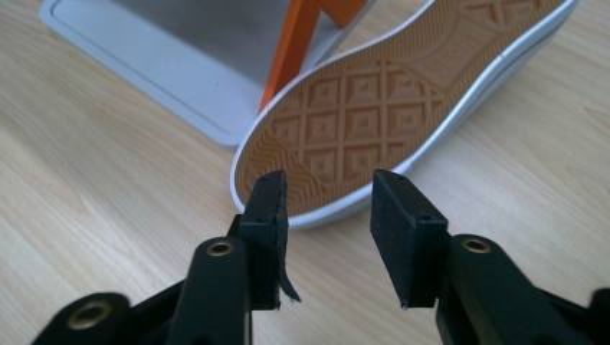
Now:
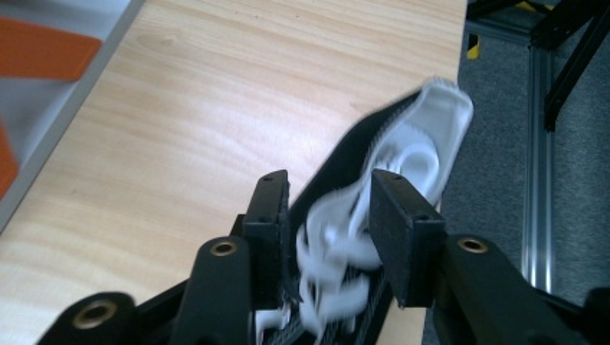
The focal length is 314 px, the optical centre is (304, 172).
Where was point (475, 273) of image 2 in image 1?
on the gripper
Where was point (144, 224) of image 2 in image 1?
hidden
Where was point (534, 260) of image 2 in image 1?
out of view
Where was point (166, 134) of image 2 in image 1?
hidden
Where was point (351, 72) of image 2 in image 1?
[591, 78]
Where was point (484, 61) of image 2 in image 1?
out of view
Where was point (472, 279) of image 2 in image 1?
on the gripper
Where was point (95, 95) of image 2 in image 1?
[347, 44]
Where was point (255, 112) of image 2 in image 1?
hidden
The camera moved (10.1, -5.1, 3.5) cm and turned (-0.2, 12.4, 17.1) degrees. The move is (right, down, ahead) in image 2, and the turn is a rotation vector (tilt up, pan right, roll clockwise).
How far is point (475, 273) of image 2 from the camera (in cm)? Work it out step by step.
In image 1: it moves with the camera, so can't triangulate
Depth ≈ 5.9 cm
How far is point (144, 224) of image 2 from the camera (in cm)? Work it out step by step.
In image 1: hidden, so can't triangulate
Depth ≈ 20.3 cm
